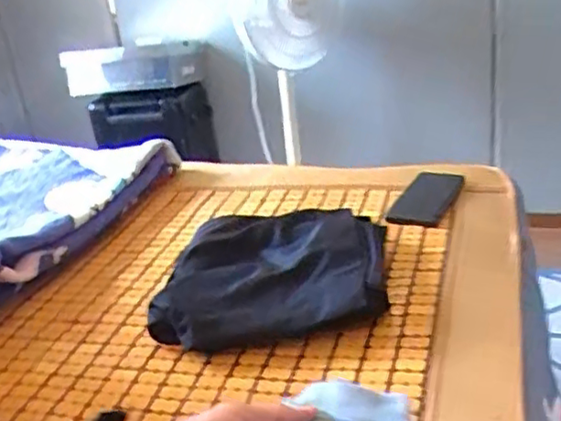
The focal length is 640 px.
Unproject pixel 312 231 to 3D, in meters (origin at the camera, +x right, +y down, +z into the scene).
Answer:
(0.043, 0.027, 0.848)

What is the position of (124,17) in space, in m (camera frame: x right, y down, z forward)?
(-0.532, -0.657, 2.207)

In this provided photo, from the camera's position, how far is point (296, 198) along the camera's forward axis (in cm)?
101.7

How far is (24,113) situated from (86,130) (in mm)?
331

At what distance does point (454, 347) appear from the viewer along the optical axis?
2.315 ft

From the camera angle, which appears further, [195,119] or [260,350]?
[195,119]

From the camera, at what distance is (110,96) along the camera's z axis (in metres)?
2.044

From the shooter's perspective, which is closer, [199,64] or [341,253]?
[341,253]

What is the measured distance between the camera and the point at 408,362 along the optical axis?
626 mm

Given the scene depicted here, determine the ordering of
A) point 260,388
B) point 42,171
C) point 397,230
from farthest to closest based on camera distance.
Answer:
point 42,171 > point 397,230 > point 260,388

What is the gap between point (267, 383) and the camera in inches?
25.03

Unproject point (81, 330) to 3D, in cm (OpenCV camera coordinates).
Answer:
(-23.9, 14.5, 78.3)

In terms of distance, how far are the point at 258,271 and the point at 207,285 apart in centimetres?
6.3

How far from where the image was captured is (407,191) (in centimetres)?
96.7

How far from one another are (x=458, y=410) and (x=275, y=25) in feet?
4.432

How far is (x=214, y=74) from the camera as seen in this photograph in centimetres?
198.2

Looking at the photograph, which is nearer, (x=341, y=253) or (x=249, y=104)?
(x=341, y=253)

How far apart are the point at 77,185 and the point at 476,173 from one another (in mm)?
662

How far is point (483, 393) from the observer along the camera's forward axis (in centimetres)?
57.9

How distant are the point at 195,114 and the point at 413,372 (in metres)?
1.603

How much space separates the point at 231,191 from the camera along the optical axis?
108.3 cm

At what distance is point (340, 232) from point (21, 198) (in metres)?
0.542

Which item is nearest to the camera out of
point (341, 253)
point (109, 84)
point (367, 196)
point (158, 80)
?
point (341, 253)
